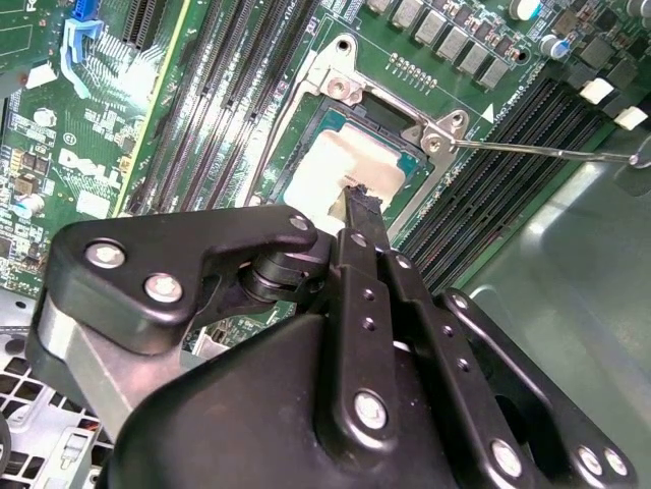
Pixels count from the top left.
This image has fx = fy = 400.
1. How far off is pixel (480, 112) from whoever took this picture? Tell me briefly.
Pixel (480, 112) appears at a camera distance of 16.7 centimetres.
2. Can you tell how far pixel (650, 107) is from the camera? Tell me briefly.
In camera coordinates, pixel (650, 107) has a depth of 16.4 centimetres.
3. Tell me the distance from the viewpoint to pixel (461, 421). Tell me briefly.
Pixel (461, 421) appears at a camera distance of 7.3 centimetres.
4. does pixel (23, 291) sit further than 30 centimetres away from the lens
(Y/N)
N
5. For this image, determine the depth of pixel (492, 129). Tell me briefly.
The depth of pixel (492, 129) is 17.1 centimetres.
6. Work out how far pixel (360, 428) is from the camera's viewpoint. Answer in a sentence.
From the look of it, pixel (360, 428) is 6.1 centimetres from the camera.
